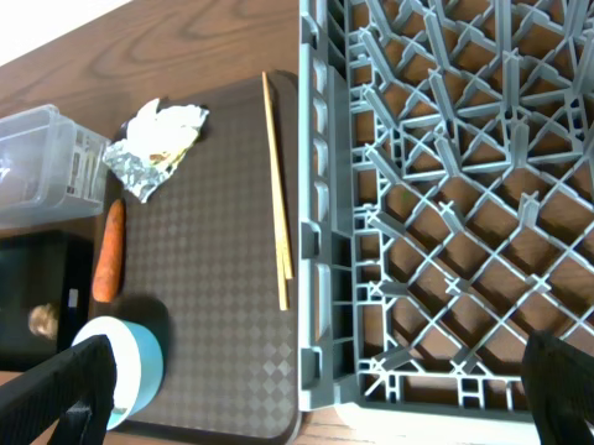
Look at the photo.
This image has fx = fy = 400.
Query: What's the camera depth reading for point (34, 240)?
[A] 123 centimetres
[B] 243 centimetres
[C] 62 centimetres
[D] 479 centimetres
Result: C
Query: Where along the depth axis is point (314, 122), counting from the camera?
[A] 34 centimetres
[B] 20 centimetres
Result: A
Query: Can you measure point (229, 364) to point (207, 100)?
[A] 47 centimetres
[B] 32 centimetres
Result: B
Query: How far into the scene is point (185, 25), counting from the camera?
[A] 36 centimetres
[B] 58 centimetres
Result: B
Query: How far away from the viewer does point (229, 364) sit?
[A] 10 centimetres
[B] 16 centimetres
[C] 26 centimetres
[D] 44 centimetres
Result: D
